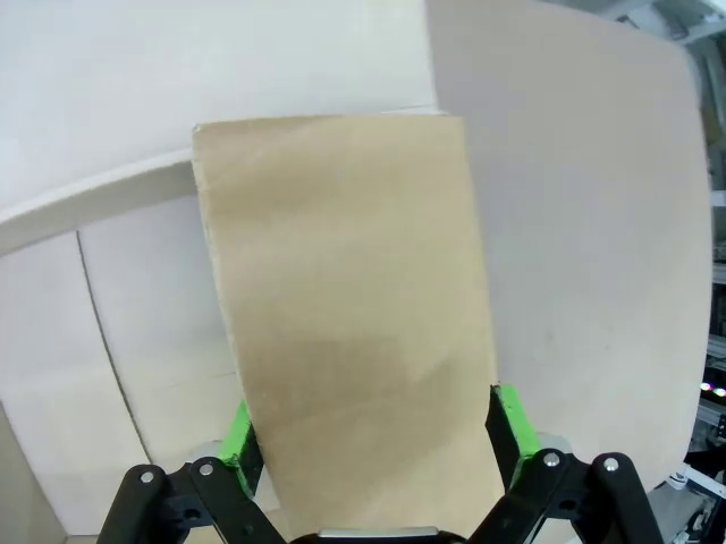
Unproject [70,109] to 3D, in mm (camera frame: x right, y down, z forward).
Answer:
(-207, -122, 220)

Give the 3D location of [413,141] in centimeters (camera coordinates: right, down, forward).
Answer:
(2.0, -5.7, 15.8)

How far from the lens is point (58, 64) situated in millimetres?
211

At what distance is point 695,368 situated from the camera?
1.295 feet

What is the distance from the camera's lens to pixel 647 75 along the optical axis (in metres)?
0.325

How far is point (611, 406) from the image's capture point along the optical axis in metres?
0.358

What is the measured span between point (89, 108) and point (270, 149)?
0.201 meters

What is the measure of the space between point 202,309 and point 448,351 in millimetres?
167

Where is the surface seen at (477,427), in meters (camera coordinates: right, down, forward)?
(0.053, 0.068, 0.177)

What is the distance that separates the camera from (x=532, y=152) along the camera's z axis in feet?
0.986

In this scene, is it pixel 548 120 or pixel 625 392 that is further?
pixel 625 392

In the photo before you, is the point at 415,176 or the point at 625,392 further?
the point at 625,392

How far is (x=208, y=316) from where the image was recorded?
0.848 ft

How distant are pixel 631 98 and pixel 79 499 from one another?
2.059 feet

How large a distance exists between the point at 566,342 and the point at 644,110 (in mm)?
256

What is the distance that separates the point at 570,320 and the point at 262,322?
292 millimetres

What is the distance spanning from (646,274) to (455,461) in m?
0.314

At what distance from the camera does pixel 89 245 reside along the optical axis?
0.766ft

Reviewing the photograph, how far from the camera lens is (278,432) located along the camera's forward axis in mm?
126

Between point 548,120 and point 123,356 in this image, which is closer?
point 123,356

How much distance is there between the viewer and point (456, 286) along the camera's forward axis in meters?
0.173

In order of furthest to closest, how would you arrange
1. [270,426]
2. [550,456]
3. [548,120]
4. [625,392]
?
[625,392] > [548,120] > [270,426] > [550,456]

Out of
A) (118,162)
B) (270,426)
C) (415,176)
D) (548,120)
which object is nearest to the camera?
(270,426)
